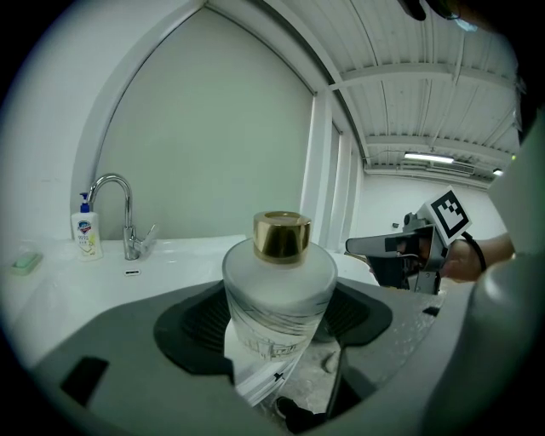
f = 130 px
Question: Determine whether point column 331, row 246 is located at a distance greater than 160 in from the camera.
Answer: No.

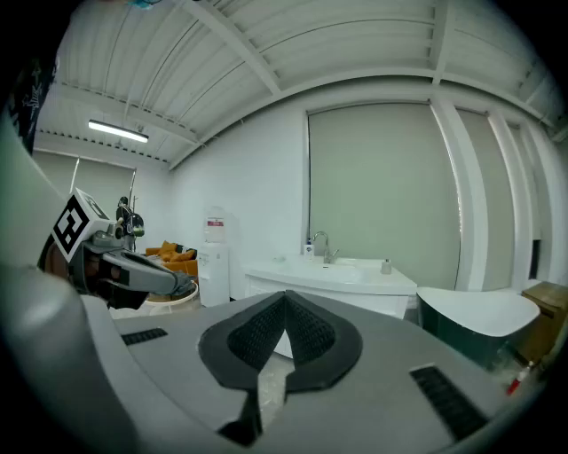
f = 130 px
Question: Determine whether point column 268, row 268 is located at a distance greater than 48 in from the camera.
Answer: No.

